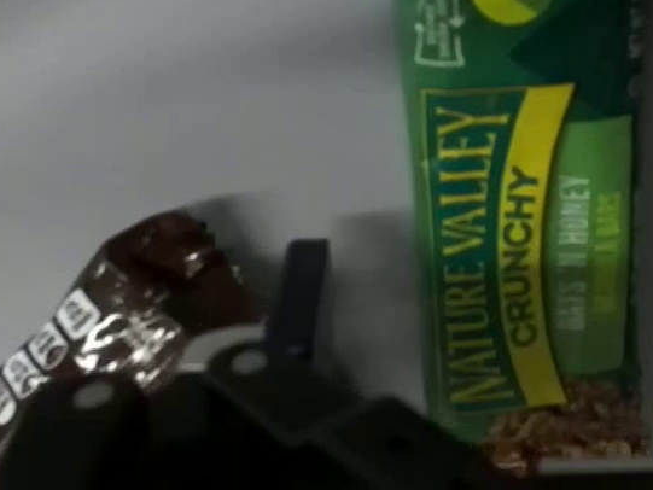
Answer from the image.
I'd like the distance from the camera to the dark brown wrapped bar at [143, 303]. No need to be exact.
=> 6 inches
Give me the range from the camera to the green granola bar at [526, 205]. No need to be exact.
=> 6 inches
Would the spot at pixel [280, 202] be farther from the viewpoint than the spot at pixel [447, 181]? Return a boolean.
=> true
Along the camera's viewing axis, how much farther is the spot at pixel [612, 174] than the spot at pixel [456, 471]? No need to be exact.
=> 2 inches
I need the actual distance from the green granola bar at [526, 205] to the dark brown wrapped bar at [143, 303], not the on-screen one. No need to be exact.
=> 3 inches
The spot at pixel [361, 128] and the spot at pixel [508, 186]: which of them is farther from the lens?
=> the spot at pixel [361, 128]
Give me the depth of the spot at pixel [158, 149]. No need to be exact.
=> 7 inches
